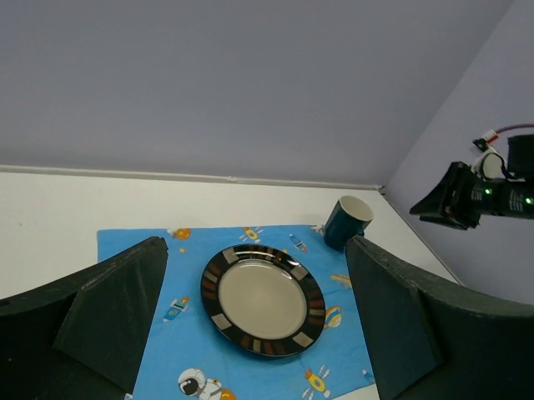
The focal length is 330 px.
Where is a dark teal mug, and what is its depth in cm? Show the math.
Location: (351, 216)
Edges: (335, 249), (360, 199)
Size in the image = √((360 − 335)² + (249 − 199)²) = 56 px
Actual size ≈ 12.4 cm
Distance = focal length × actual size ÷ size in the image = 330 × 12.4 ÷ 56 = 73.1 cm
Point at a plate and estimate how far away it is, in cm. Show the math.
Location: (262, 297)
Edges: (206, 266), (319, 332)
Size in the image = √((319 − 206)² + (332 − 266)²) = 131 px
Actual size ≈ 21.8 cm
Distance = focal length × actual size ÷ size in the image = 330 × 21.8 ÷ 131 = 54.9 cm
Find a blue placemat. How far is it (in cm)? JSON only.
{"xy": [184, 345], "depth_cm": 46.1}
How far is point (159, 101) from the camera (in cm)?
63.4
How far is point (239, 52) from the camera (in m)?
0.621
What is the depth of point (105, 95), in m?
0.591
